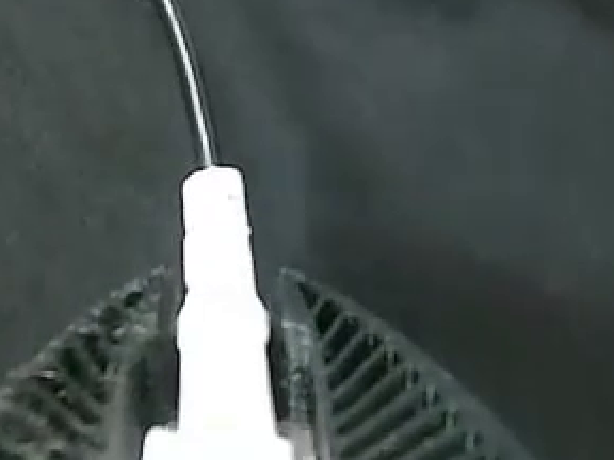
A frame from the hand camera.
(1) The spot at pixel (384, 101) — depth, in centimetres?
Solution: 14.9
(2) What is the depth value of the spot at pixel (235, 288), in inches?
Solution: 4.9
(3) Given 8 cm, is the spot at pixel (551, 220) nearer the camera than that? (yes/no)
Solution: No.
